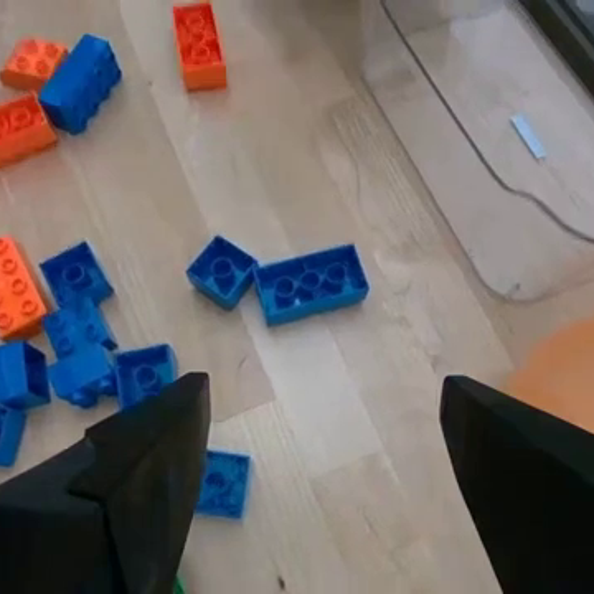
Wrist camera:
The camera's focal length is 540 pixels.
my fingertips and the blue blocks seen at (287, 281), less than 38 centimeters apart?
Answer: Yep.
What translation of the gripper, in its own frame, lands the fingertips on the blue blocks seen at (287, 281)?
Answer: Left: 0.8 centimeters; down: 4.8 centimeters; forward: 21.3 centimeters.
